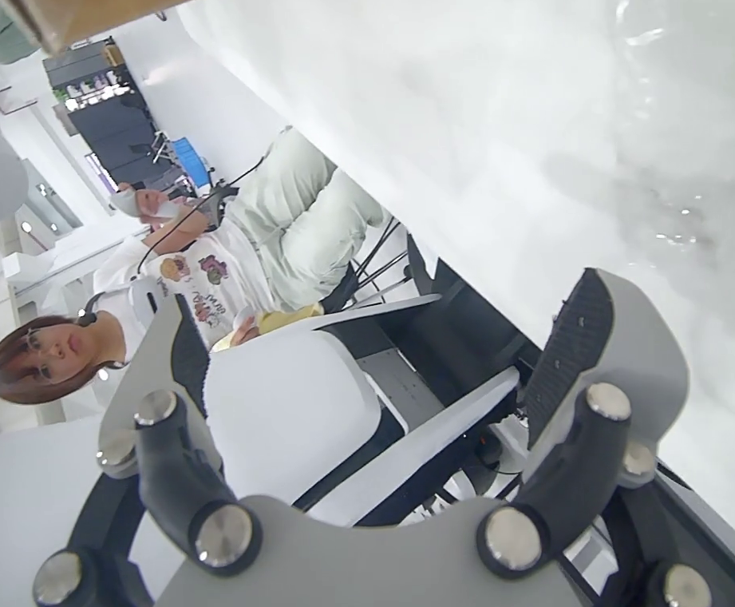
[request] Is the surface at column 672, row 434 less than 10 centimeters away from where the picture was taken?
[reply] No
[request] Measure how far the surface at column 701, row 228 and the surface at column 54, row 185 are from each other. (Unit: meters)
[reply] 6.951 meters
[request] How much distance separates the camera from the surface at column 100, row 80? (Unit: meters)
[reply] 4.623 meters
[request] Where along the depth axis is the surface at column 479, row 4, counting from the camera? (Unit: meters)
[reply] 0.160 meters
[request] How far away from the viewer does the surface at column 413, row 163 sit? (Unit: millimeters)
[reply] 283 millimeters
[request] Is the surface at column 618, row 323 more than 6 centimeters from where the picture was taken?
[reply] Yes
